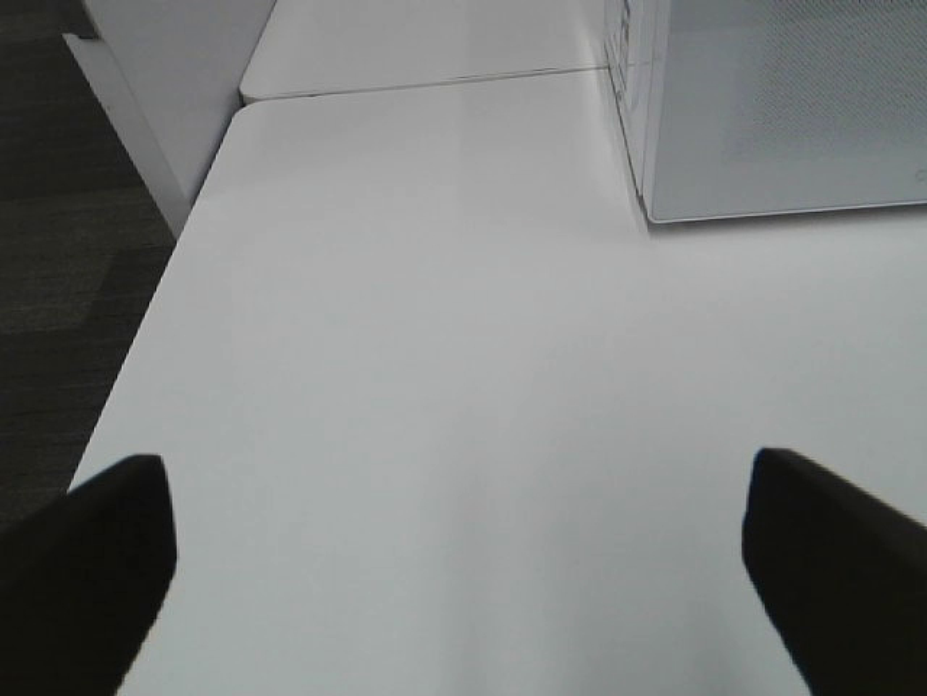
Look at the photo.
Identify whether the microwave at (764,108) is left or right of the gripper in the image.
Right.

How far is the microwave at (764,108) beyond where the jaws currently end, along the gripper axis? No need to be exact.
About 35 cm.

